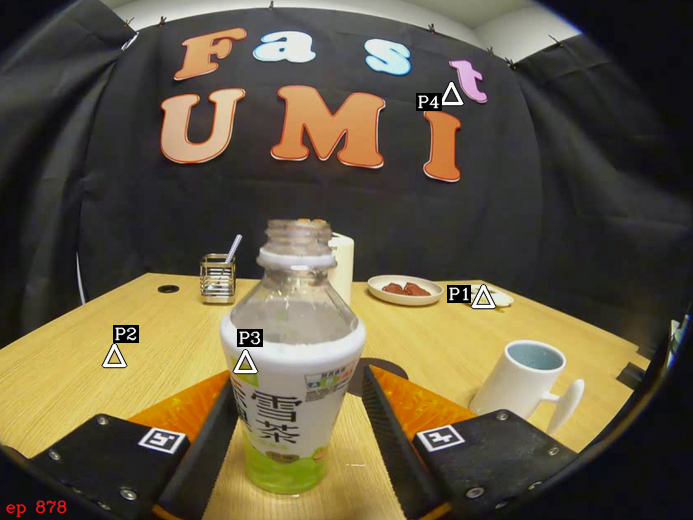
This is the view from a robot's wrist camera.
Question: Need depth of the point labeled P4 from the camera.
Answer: about 83.7 cm

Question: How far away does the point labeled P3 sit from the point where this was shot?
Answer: about 8.8 cm

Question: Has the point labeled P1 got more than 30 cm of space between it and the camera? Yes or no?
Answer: yes

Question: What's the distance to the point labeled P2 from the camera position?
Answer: about 23.3 cm

